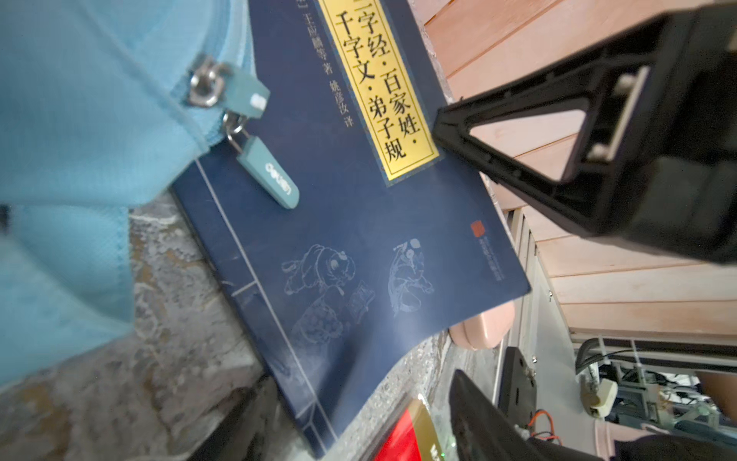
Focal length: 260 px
Determine the additional camera distance of the point at (x=330, y=223) over the point at (x=168, y=175). -> 5.2cm.
So how much further back is the point at (x=363, y=348) than the point at (x=656, y=214), then? -> 3.4cm.
Measure the dark blue book at (x=339, y=239) to the point at (x=362, y=257), straight line. -> 1.4cm.
How far does the dark blue book at (x=339, y=239) lie from the point of view of this shot? -> 11.5cm.
Please report the distance between the lens and the point at (x=444, y=229). -> 13.8cm.
Can you tell how far the point at (x=362, y=257) is from the camera? -> 12.1cm.
Please determine how far apart the point at (x=656, y=214) and the point at (x=330, y=223) are. -> 11.1cm.
